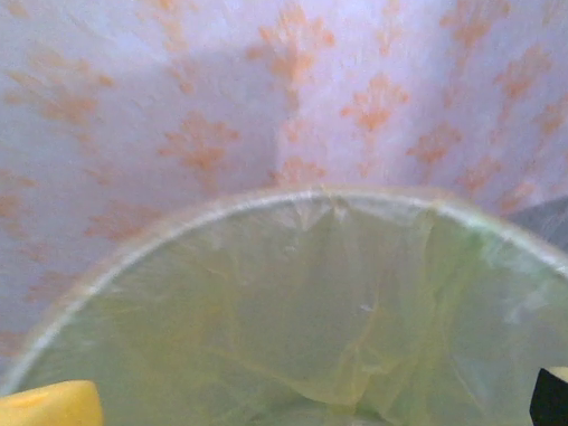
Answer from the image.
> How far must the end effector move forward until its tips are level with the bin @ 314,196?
12.8 cm
